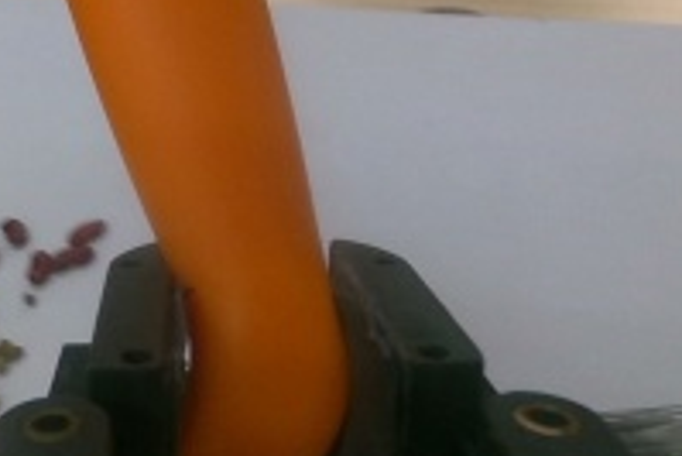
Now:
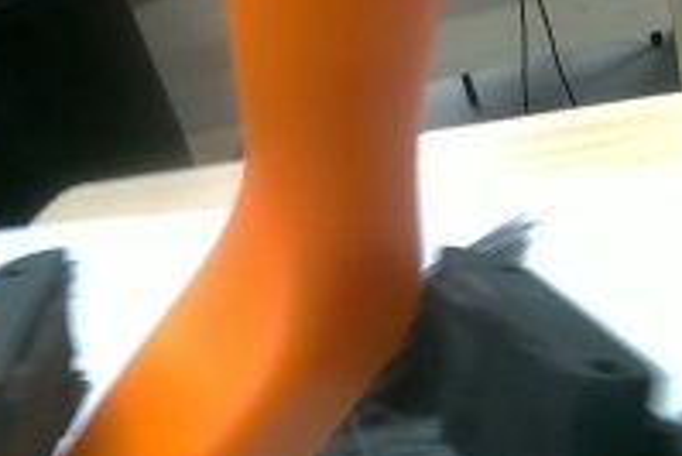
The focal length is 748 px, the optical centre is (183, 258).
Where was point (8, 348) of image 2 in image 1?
on the gripper
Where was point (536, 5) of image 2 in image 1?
out of view
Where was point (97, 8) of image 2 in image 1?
out of view
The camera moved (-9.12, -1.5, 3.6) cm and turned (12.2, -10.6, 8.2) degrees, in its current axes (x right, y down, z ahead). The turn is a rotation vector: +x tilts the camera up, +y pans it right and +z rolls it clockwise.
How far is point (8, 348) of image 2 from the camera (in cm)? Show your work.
In image 1: it moves with the camera, so can't triangulate
Depth by eye ≈ 8.0 cm
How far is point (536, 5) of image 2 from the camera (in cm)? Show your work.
In image 1: out of view, so can't triangulate
Depth by eye ≈ 129.5 cm
